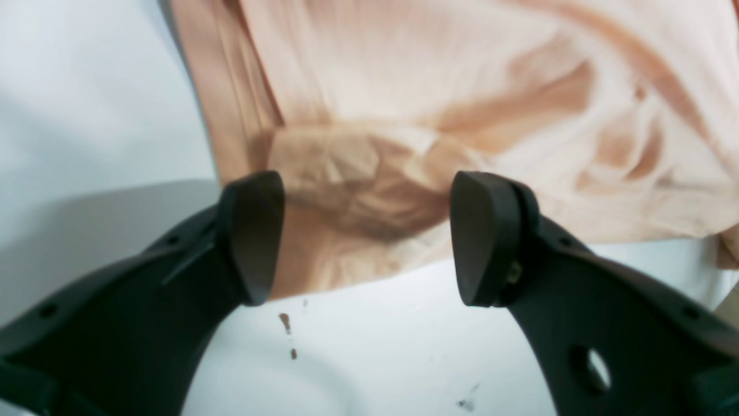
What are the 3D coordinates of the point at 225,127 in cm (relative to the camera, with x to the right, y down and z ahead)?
(-5.6, -3.1, 11.6)

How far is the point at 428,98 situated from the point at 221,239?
91 millimetres

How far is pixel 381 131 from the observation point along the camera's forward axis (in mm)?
109

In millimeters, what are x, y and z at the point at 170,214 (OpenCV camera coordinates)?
(-75, 1, 115)

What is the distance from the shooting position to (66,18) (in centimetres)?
9.5

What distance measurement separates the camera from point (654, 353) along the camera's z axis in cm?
5.2

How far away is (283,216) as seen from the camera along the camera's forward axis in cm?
10.5

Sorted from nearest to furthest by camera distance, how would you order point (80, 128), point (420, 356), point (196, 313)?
point (196, 313) → point (80, 128) → point (420, 356)

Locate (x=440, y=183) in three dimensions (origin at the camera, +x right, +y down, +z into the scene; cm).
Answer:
(2.4, -1.0, 11.7)

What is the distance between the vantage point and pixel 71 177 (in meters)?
0.102

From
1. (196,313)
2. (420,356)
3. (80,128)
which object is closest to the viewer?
(196,313)

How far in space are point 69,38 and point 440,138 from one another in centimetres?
12.6

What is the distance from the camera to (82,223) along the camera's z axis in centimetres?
10.5

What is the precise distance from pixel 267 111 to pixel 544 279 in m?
0.107

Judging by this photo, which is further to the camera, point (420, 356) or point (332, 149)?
point (420, 356)

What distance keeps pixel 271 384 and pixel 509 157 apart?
143 millimetres

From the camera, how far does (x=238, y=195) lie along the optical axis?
0.261 ft

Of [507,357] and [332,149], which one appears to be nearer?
[332,149]

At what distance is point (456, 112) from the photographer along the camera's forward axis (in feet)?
0.424

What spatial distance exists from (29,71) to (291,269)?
104 mm

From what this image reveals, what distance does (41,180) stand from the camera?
3.89 inches

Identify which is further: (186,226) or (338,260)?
(338,260)

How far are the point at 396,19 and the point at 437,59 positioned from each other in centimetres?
2.5
